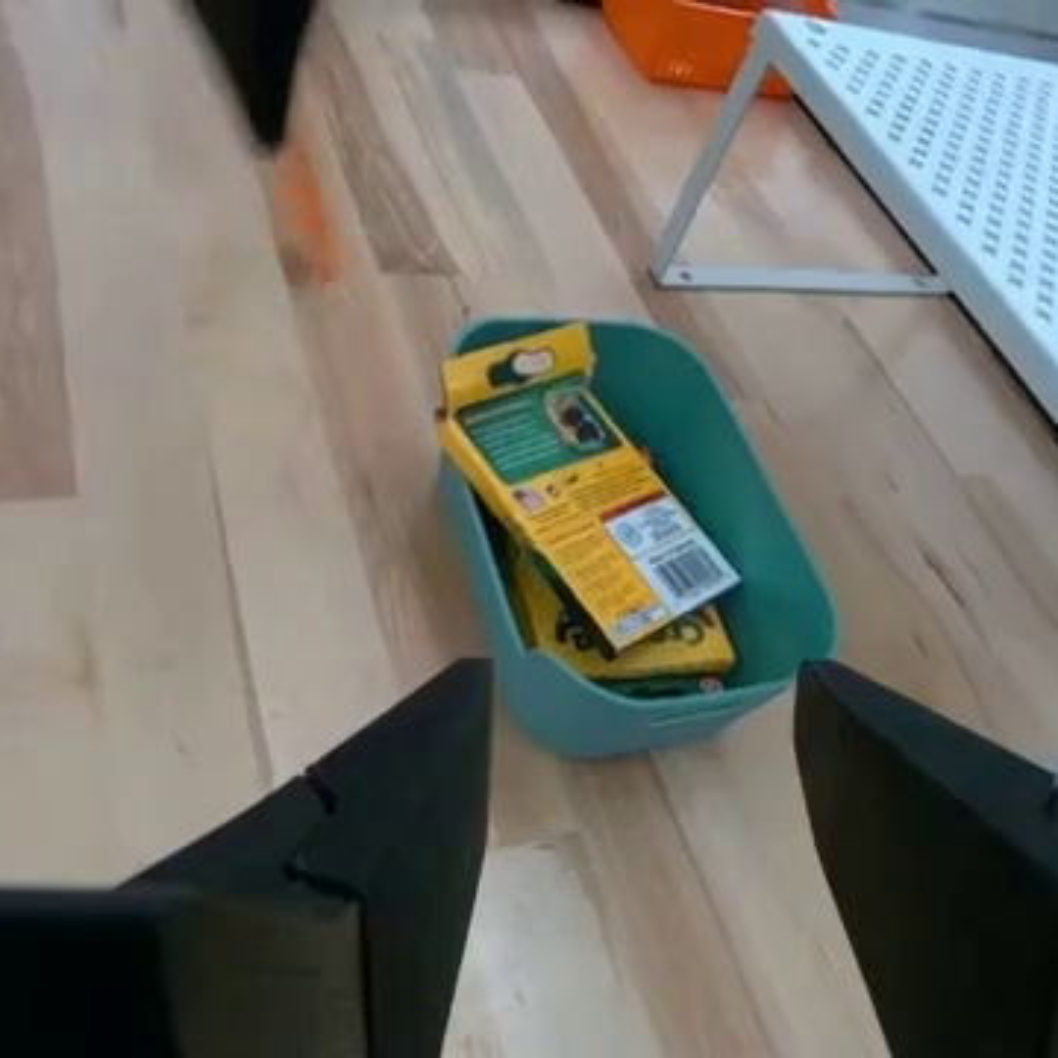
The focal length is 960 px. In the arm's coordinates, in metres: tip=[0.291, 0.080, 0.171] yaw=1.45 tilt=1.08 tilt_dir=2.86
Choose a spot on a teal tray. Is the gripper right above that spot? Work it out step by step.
Teal tray: at (759, 574)
Spot straight below the gripper: (386, 1050)
Error right in the picture: about 0.109 m
Error up in the picture: about 0.152 m
Picture right, in the arm's axes = (cos(yaw), sin(yaw)) = (cos(1.45), sin(1.45)) = (0.121, 0.993)
Picture up, in the arm's axes = (-sin(yaw), cos(yaw)) = (-0.993, 0.121)
Move = error right * picture right + error up * picture up = 0.109 * (0.121, 0.993) + 0.152 * (-0.993, 0.121) = (-0.138, 0.127) m
Goal = tip + move = (0.291, 0.080) + (-0.138, 0.127) = (0.153, 0.207) m
Distance to move = sqrt((-0.138)^2 + 0.127^2) = 0.188 m
Lined up (within 0.02 m)? 0.188 >= 0.02, so no
